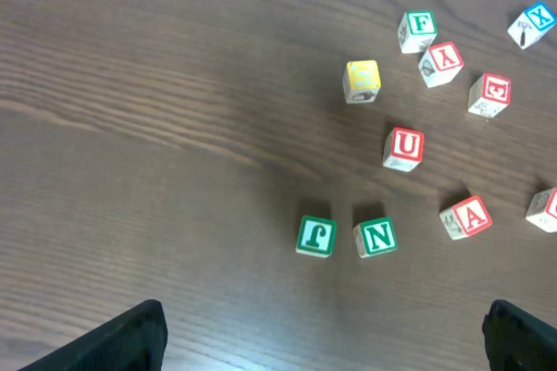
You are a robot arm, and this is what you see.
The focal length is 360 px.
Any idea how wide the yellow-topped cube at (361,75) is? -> The estimated width of the yellow-topped cube at (361,75) is 0.04 metres.
